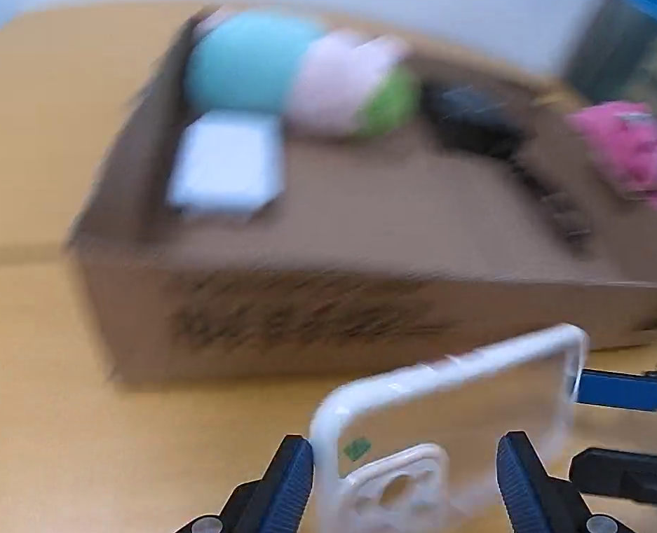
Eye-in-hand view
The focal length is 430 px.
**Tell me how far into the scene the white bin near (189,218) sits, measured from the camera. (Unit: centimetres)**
not found

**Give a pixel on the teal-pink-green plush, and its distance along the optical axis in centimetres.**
(301,75), 33.5 centimetres

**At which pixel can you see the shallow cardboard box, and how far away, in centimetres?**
(294,300), 17.7 centimetres

